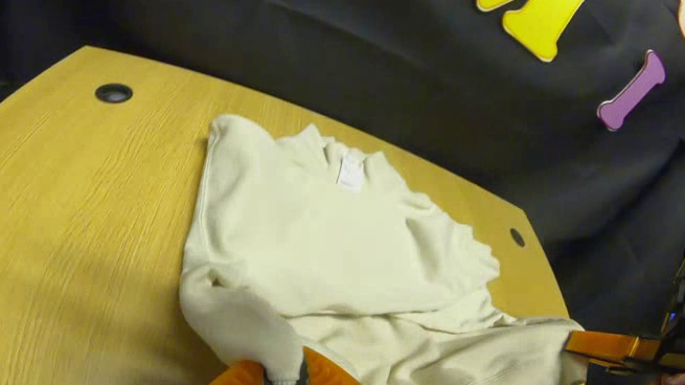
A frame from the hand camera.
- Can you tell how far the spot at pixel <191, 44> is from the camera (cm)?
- From where the picture was taken, the spot at pixel <191, 44> is about 47.0 centimetres away.
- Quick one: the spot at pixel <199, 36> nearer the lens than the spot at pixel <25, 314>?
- Nope
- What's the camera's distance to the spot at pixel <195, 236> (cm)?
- The distance between the lens and the spot at pixel <195, 236> is 25.8 centimetres.
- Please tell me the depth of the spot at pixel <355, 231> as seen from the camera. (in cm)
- The spot at pixel <355, 231> has a depth from the camera of 35.8 centimetres.
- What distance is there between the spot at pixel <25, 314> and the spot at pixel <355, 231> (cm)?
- The segment joining the spot at pixel <25, 314> and the spot at pixel <355, 231> has a length of 32.6 centimetres.
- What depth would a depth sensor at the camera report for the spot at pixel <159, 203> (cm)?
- Looking through the camera, the spot at pixel <159, 203> is about 28.4 centimetres away.
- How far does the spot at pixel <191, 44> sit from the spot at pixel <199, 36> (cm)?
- The estimated distance from the spot at pixel <191, 44> to the spot at pixel <199, 36> is 2.2 centimetres.
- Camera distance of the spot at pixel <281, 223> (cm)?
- The depth at the spot at pixel <281, 223> is 30.5 centimetres.
